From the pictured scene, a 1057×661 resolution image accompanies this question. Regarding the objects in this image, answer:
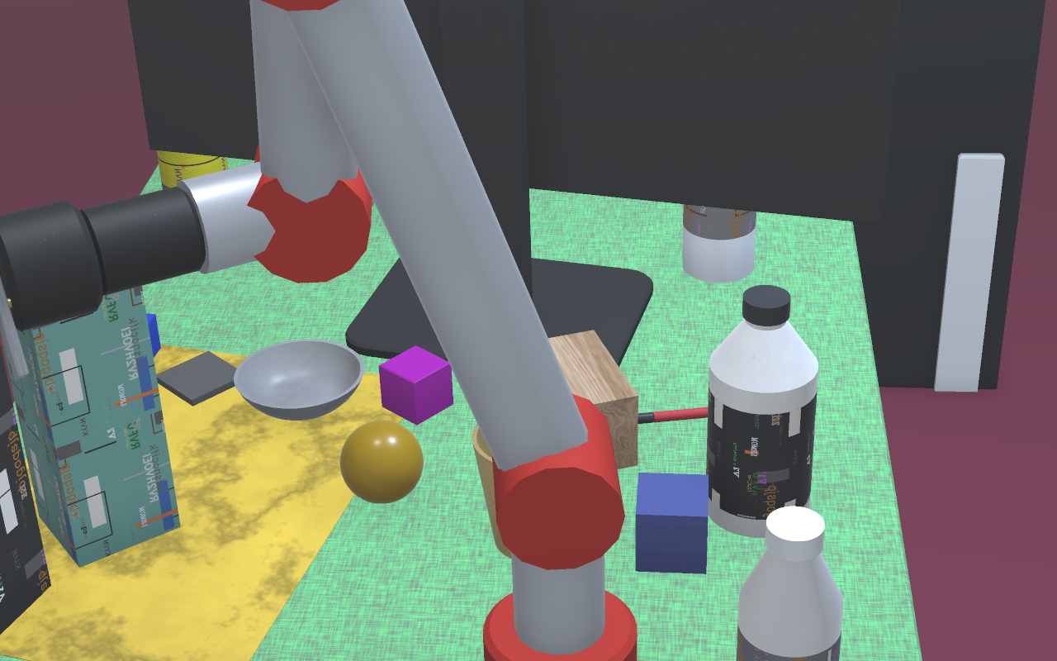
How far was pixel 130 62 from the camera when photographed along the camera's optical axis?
3.988 metres

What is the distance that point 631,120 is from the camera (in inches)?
51.34

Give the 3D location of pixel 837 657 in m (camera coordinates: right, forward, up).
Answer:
(0.164, 0.944, -0.174)

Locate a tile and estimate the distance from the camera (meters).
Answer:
(198, 378), 1.350 meters

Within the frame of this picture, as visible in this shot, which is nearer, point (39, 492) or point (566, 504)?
point (566, 504)

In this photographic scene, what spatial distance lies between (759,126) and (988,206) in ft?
4.508

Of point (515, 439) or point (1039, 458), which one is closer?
point (515, 439)

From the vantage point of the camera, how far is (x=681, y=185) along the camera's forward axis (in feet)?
4.329

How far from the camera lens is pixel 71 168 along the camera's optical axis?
11.537 ft

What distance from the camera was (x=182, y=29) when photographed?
137.3cm

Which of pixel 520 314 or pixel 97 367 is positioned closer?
pixel 520 314

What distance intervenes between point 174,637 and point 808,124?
0.563 m

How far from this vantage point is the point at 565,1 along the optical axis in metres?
1.272

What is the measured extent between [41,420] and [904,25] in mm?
1628

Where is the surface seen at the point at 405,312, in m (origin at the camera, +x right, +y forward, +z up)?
(-0.098, 1.418, 0.014)

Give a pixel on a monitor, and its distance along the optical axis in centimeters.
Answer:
(585, 121), 131.5 centimeters

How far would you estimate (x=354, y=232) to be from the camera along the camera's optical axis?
97.4 centimetres

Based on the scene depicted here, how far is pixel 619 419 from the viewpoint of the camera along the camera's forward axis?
122.0 centimetres

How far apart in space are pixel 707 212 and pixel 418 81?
0.619 m
